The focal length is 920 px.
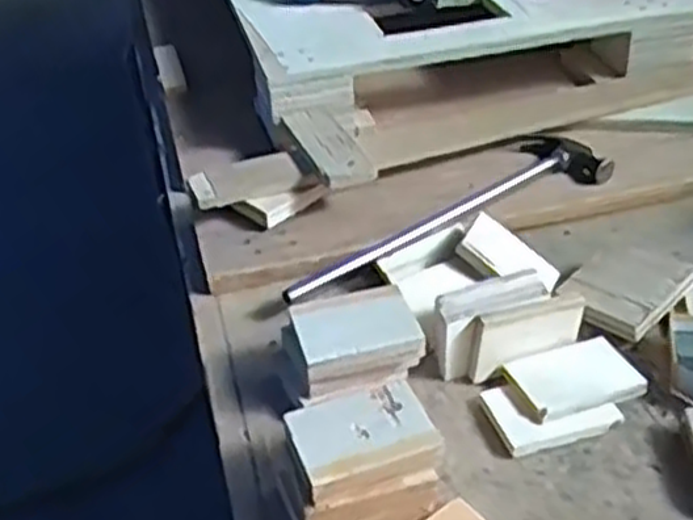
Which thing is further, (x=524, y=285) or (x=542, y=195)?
(x=542, y=195)

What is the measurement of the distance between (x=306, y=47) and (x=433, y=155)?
0.196 metres

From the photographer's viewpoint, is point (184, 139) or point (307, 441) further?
point (184, 139)

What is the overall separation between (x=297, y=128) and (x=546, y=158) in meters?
0.254

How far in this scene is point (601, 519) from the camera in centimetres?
61.5

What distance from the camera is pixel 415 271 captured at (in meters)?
0.781

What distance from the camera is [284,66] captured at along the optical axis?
0.960m

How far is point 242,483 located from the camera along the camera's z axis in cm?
66.0

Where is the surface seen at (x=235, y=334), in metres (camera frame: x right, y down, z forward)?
(-0.093, 0.062, 0.783)

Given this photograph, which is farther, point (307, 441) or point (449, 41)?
point (449, 41)

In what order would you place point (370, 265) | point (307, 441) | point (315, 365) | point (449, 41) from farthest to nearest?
point (449, 41) > point (370, 265) > point (315, 365) > point (307, 441)

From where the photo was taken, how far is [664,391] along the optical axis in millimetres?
693

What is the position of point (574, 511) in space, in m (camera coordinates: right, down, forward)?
(0.154, 0.170, 0.621)

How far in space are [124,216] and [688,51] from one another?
1.157 meters

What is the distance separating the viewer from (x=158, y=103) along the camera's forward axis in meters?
1.127

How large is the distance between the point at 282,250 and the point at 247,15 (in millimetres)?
348

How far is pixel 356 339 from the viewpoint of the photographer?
2.217 ft

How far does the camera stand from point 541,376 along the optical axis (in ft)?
2.274

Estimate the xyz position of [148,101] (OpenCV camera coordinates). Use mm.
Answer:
(-242, -194, 1139)

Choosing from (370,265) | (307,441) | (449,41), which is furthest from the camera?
(449,41)

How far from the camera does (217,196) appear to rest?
33.97 inches

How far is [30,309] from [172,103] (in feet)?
2.882

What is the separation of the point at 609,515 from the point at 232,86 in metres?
0.633
